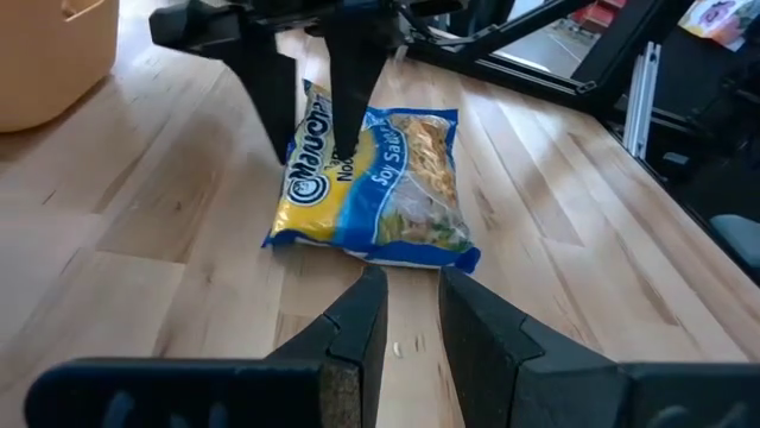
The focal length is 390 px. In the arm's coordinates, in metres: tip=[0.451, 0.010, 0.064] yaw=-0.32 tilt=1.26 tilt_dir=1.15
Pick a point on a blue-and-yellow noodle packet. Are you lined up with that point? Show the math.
Blue-and-yellow noodle packet: at (371, 206)
Where the gripper would land, going straight down: (354, 404)
Gap right in the picture ≈ -0.005 m (measured parallel to the ground, though from here the point appears right of the landing spot)
Gap up in the picture ≈ 0.086 m
Picture right, in the arm's axes = (cos(yaw), sin(yaw)) = (cos(-0.32), sin(-0.32)) = (0.949, -0.315)
Picture up, in the arm's axes = (-sin(yaw), cos(yaw)) = (0.315, 0.949)
Move = gap right · picture right + gap up · picture up = -0.005 · (0.949, -0.315) + 0.086 · (0.315, 0.949) = (0.022, 0.083) m
New position = tip + move = (0.451, 0.010) + (0.022, 0.083) = (0.473, 0.093) m
Distance to move = √(0.022² + 0.083²) = 0.086 m
Lined up (within 0.02 m)? 0.086 ≥ 0.02, so no
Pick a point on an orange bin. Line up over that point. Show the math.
Orange bin: at (56, 33)
Where the gripper would land, going straight down: (354, 404)
Gap right in the picture ≈ -0.173 m
Gap up in the picture ≈ 0.128 m
Picture right, in the arm's axes = (cos(yaw), sin(yaw)) = (cos(-0.32), sin(-0.32)) = (0.949, -0.315)
Picture up, in the arm's axes = (-sin(yaw), cos(yaw)) = (0.315, 0.949)
Move = gap right · picture right + gap up · picture up = -0.173 · (0.949, -0.315) + 0.128 · (0.315, 0.949) = (-0.124, 0.176) m
New position = tip + move = (0.451, 0.010) + (-0.124, 0.176) = (0.327, 0.186) m
Distance to move = √((-0.124)² + 0.176²) = 0.215 m
Lined up to begin with (within 0.02 m)? 0.215 ≥ 0.02, so no
